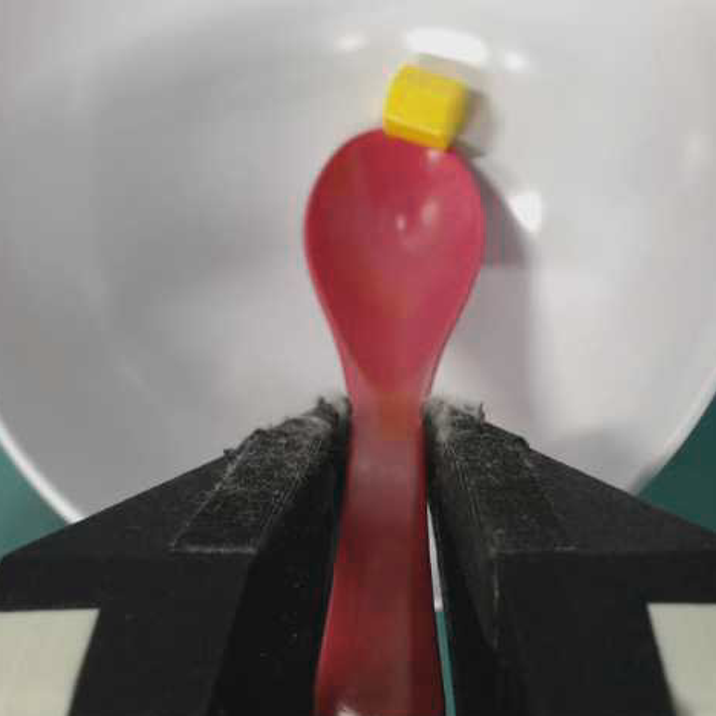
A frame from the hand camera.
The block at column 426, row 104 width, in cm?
1.8 cm
